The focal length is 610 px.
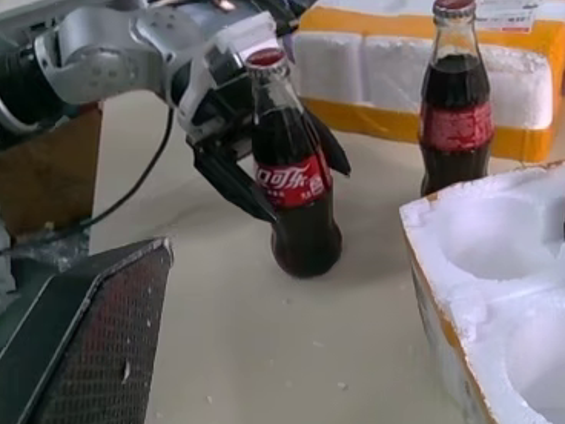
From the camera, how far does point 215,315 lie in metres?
0.454

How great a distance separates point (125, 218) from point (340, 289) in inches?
8.65

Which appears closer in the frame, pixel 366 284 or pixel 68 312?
pixel 68 312

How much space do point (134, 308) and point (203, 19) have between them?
44.7 cm

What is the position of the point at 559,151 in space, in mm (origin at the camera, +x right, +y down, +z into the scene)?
(239, -52, 519)

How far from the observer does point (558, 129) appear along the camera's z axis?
542 mm

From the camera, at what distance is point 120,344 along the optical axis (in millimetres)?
76

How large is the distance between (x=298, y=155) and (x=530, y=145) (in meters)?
0.230

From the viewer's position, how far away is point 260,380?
0.404m

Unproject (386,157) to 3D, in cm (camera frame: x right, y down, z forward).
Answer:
(9.6, -5.0, 56.3)

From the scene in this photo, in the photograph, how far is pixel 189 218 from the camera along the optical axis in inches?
21.32

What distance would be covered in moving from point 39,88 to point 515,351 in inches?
15.32

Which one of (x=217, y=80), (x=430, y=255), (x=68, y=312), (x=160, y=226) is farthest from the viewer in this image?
(x=160, y=226)

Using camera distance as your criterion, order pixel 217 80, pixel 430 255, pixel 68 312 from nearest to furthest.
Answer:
1. pixel 68 312
2. pixel 430 255
3. pixel 217 80

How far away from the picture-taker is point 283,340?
42.6cm

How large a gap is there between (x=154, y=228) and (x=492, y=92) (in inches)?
12.25

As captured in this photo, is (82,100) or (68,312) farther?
(82,100)

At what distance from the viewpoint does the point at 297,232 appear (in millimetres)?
438

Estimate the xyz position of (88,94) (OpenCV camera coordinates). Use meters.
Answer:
(-0.150, -0.091, 0.475)

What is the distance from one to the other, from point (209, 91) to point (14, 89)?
16.2 cm

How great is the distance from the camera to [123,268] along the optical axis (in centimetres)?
7.8

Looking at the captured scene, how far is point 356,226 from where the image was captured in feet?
1.630

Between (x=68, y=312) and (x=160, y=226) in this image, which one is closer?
(x=68, y=312)
